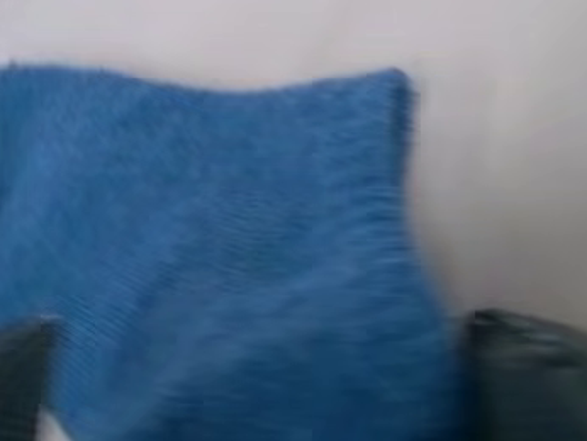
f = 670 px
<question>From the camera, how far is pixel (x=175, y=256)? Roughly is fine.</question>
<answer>It's 11 cm away.</answer>
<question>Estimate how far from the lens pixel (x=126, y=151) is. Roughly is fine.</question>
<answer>That's 14 cm.</answer>
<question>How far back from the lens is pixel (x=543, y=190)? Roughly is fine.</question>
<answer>Somewhere near 11 cm.</answer>
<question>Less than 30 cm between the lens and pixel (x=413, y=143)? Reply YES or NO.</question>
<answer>YES</answer>
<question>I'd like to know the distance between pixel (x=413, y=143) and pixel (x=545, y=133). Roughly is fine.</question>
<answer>Looks like 2 cm.</answer>
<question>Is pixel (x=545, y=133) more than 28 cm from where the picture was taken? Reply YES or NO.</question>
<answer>NO</answer>
